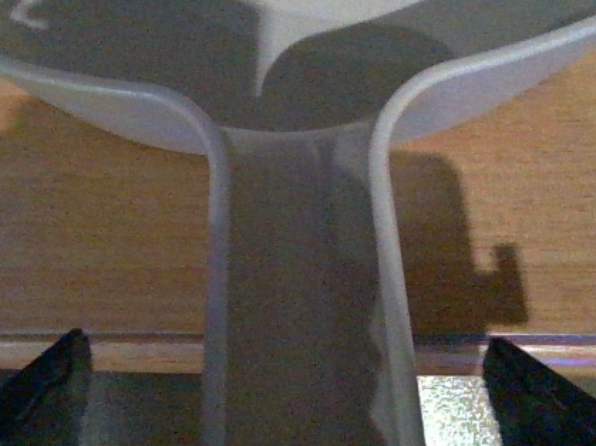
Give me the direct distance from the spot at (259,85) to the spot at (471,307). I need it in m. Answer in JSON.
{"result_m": 0.086}
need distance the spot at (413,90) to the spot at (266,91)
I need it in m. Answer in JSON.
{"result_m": 0.079}
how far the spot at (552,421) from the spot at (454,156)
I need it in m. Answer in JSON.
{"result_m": 0.092}
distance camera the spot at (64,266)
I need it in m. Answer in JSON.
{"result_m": 0.160}
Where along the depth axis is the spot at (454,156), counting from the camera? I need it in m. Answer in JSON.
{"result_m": 0.164}
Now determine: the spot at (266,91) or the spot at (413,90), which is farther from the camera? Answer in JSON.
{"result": "spot at (266,91)"}
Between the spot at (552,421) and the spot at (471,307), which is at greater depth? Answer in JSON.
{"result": "spot at (471,307)"}
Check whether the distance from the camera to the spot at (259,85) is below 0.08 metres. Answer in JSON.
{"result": false}
